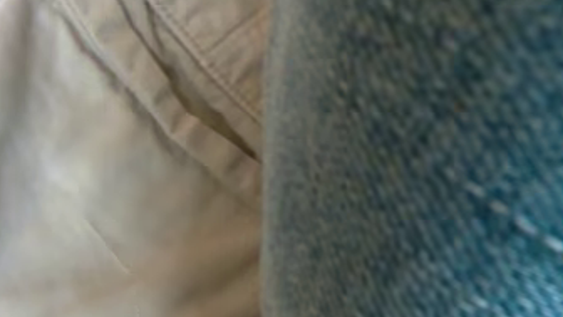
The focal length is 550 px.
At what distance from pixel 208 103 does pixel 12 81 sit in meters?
0.067

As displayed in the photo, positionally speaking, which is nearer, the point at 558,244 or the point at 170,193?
the point at 558,244

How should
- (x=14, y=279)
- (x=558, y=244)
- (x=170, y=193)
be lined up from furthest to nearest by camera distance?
(x=170, y=193)
(x=14, y=279)
(x=558, y=244)

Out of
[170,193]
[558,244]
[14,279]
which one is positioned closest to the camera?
[558,244]

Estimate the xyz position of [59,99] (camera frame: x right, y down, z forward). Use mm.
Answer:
(-77, -20, 205)

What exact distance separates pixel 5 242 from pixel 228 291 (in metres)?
0.078

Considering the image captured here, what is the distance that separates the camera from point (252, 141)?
224 millimetres

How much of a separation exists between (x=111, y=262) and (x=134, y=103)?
6.0cm

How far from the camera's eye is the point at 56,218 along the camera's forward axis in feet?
0.654

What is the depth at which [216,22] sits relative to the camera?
0.743 feet

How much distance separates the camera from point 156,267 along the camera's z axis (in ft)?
0.685

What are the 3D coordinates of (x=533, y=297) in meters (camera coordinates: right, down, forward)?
(0.028, 0.015, 0.056)

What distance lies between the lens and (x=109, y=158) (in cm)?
20.9

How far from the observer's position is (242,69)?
8.89 inches

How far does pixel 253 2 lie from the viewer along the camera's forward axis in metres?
0.232

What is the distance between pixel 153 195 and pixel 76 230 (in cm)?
2.9

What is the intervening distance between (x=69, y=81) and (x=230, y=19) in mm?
65

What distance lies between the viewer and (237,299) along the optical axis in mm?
215

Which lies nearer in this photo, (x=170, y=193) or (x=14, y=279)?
(x=14, y=279)

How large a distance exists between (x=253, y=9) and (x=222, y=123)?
49mm

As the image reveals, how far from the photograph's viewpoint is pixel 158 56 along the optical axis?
0.721ft

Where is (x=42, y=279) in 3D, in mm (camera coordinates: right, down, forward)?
(-81, 42, 195)
